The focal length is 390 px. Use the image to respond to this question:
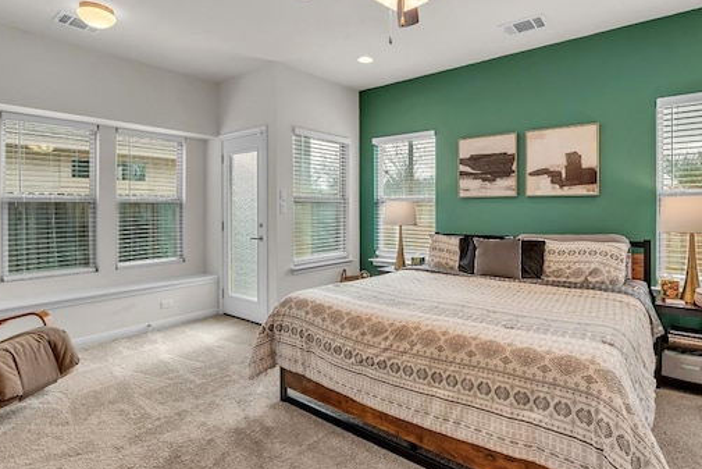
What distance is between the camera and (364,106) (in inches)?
204

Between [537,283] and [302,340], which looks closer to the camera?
[302,340]

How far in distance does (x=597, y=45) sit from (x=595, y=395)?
3.25 metres

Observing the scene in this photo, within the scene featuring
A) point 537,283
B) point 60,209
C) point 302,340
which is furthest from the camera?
point 60,209

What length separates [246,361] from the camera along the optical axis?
11.8ft

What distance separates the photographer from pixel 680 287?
298 centimetres

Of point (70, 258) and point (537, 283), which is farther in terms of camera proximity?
point (70, 258)

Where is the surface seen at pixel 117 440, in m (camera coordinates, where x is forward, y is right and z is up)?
(2.42, -1.32, -1.17)

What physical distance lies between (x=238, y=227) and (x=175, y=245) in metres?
0.89

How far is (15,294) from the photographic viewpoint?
13.0ft

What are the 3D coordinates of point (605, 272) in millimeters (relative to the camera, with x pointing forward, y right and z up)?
(2853, 1920, -280)

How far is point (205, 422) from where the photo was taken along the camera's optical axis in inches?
101

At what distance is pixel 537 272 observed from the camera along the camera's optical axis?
10.3 ft

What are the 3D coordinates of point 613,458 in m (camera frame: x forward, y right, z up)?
(1.37, 0.93, -0.79)

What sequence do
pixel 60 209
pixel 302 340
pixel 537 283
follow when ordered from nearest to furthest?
pixel 302 340 < pixel 537 283 < pixel 60 209

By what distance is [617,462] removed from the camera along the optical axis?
1361 millimetres

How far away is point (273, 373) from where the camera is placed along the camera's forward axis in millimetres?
3314

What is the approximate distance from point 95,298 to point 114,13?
8.53 ft

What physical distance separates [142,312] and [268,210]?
5.62 ft

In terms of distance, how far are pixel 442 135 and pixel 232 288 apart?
312 cm

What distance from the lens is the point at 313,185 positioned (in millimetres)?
4742

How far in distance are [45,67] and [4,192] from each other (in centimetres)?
121
